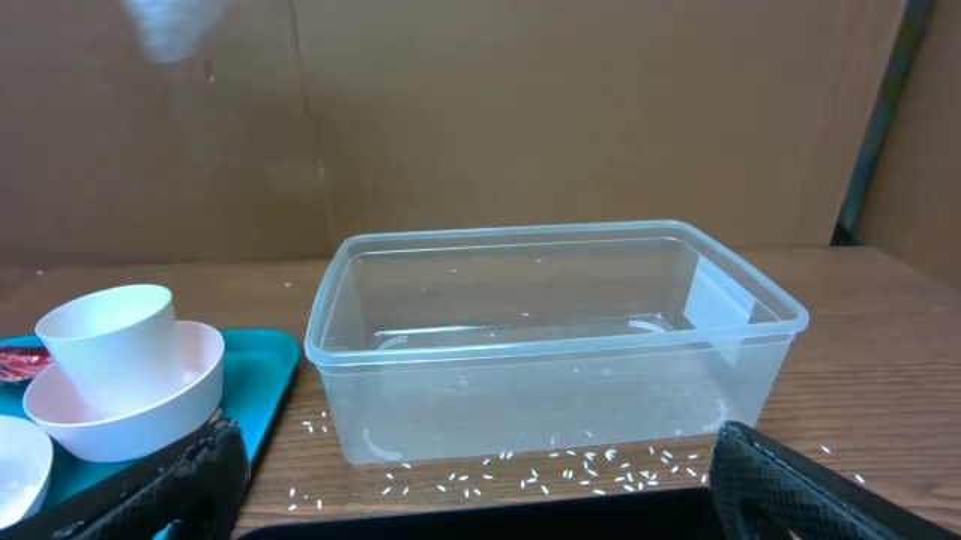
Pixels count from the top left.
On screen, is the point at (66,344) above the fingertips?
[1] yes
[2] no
[1]
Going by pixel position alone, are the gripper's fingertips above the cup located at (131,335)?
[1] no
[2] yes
[1]
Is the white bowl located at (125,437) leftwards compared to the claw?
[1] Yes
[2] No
[1]
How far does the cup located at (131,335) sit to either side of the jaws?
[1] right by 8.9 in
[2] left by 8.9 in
[2]
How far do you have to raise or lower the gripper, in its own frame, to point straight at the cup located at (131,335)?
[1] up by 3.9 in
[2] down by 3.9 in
[2]
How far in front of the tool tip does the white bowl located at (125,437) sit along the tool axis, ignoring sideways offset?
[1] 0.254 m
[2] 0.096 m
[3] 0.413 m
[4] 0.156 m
[4]
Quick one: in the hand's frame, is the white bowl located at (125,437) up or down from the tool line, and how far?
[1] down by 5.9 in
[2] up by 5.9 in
[1]
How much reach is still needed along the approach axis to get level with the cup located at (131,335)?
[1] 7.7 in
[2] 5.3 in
[1]
